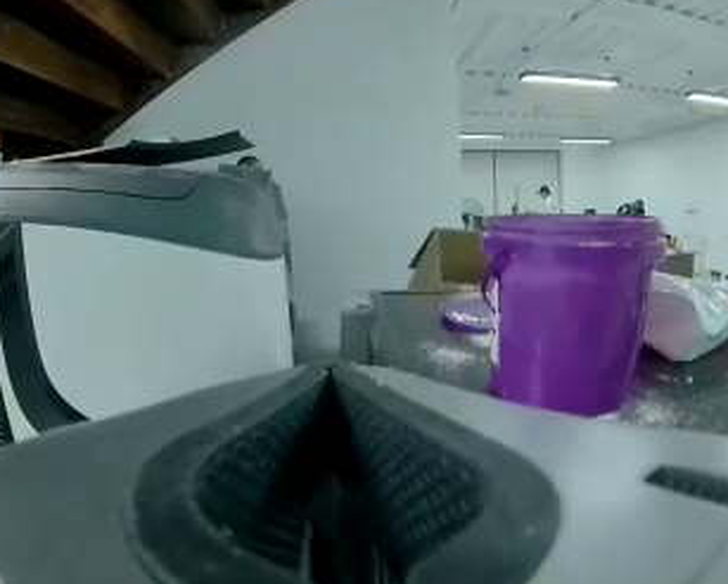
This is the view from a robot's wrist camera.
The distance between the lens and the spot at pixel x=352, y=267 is 5.6 feet.
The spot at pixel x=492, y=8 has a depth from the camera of 6.7 feet.
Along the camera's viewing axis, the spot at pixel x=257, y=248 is 1.3 feet out.
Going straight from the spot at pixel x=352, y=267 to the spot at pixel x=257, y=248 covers 4.3 feet.
